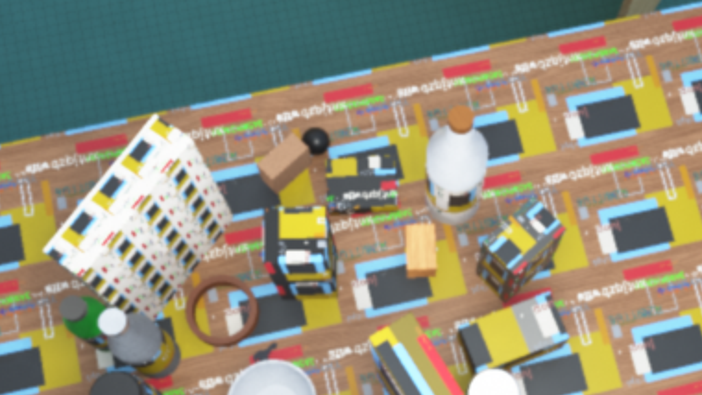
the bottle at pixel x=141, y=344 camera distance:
1.35 m
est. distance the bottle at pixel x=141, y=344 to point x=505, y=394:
0.44 m
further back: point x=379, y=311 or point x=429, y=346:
point x=379, y=311
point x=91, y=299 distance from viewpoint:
1.41 m
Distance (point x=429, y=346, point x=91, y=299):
0.45 m
